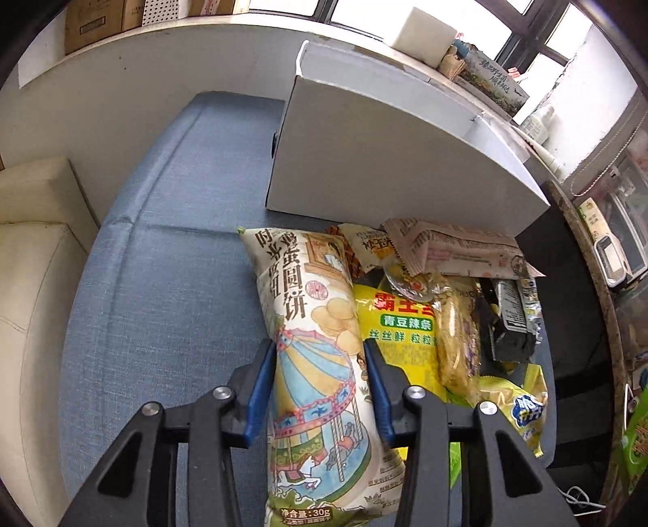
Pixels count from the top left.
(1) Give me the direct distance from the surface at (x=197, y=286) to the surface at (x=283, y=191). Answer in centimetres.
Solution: ~9.8 cm
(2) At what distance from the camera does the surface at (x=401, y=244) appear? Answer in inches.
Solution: ~7.5 in
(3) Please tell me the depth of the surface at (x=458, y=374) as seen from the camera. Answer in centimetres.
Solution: ~13.5 cm
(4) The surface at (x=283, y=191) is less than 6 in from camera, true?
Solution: no
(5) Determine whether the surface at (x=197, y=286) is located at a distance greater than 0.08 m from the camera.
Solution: yes
